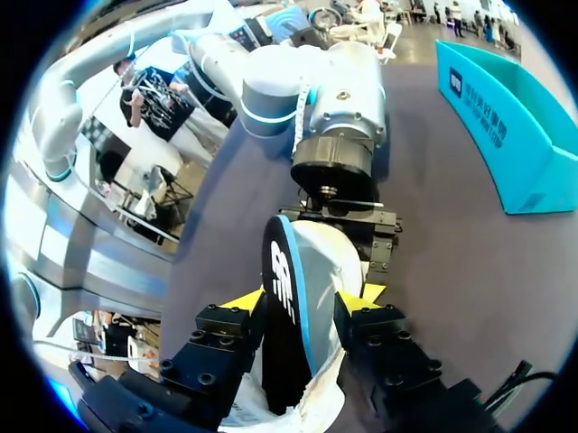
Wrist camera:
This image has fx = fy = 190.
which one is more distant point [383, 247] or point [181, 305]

point [181, 305]

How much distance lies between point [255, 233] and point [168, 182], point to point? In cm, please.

199.7

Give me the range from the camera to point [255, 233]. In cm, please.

30.5

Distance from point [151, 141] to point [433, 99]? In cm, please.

320.5

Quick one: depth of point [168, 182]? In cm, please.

167.8

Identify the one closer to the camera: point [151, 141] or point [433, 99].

point [433, 99]

